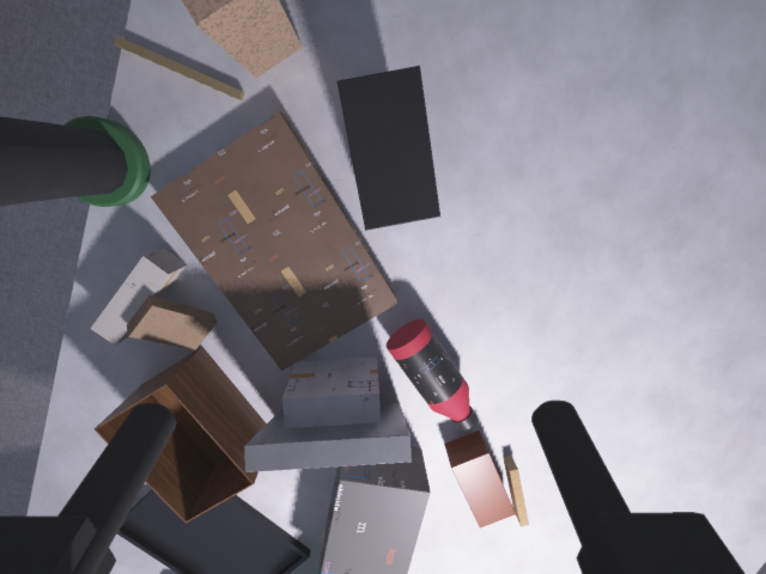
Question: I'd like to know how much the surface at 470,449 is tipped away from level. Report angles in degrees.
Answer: 90 degrees.

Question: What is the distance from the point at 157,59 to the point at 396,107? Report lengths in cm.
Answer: 29.6 cm.

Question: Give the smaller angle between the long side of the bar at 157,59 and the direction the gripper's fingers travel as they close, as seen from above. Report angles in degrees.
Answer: 23 degrees.

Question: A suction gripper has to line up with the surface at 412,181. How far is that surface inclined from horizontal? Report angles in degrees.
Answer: 0 degrees.

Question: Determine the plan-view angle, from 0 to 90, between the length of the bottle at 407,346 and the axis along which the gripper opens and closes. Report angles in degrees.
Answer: 57 degrees.

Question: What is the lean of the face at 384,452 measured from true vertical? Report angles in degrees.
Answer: 70 degrees.

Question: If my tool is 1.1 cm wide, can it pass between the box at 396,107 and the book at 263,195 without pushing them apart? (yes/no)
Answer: Yes.

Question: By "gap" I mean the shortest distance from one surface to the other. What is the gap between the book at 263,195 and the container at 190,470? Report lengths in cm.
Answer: 7.1 cm.

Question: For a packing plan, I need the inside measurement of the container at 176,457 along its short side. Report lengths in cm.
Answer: 9.1 cm.

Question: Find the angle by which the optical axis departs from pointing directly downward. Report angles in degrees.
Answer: 16 degrees.

